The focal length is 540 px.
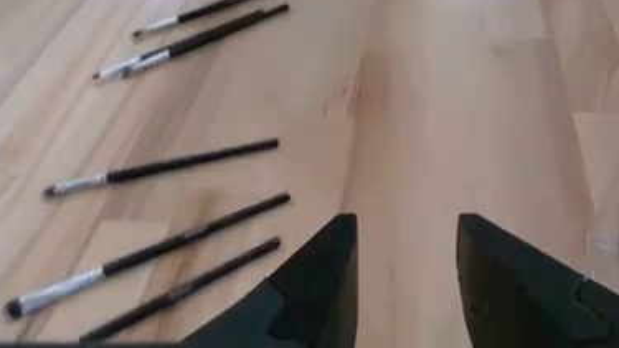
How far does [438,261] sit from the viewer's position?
0.275m

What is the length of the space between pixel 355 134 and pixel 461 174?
7.3 cm

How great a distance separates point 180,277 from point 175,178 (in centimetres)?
7.1

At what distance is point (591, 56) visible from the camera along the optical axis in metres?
0.365

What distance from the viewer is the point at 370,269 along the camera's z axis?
0.277m

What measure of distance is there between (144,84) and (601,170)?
315mm

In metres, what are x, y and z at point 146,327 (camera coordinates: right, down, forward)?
(-0.079, 0.074, 0.272)

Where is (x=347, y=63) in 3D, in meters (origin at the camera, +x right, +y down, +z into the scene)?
(0.029, -0.082, 0.392)

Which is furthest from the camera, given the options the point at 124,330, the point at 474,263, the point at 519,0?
the point at 519,0

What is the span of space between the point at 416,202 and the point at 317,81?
127mm

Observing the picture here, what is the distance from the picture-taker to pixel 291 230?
0.984 ft

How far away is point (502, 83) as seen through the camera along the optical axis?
0.358 m

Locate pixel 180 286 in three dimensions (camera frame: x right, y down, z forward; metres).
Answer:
(-0.065, 0.057, 0.283)

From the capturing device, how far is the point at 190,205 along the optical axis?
320mm

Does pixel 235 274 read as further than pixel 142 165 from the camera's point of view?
No

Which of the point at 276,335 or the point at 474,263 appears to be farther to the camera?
the point at 474,263

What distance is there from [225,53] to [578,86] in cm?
26.0

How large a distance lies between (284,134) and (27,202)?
0.158 m

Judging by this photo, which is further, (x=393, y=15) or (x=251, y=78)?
(x=393, y=15)

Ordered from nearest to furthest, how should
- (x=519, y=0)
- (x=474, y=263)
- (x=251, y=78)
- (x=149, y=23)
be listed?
(x=474, y=263), (x=251, y=78), (x=519, y=0), (x=149, y=23)

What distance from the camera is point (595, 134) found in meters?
0.318

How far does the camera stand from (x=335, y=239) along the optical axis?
0.300 feet

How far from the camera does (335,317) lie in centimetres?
7.6
